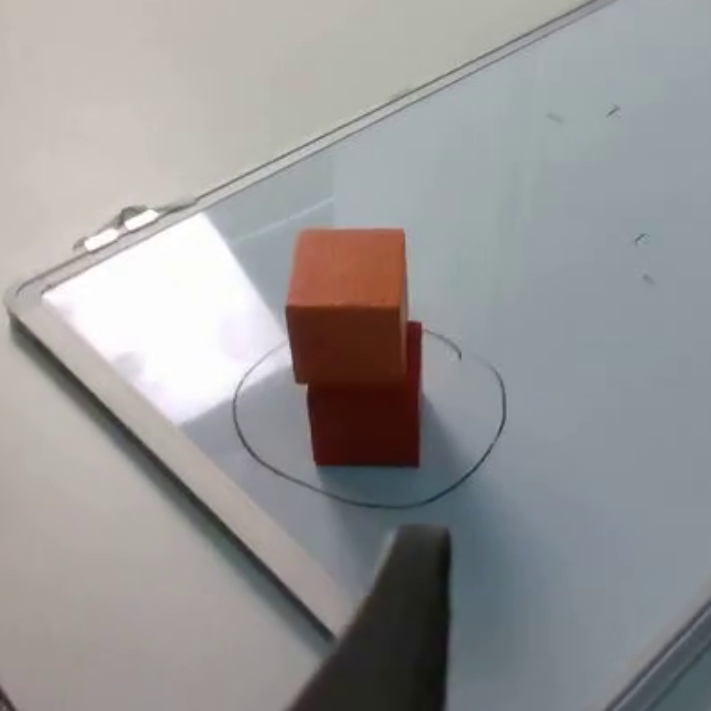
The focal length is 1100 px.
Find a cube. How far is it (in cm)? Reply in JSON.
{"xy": [350, 272], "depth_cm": 46.8}
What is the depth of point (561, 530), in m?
0.493
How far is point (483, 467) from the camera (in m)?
0.518
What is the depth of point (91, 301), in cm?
60.3
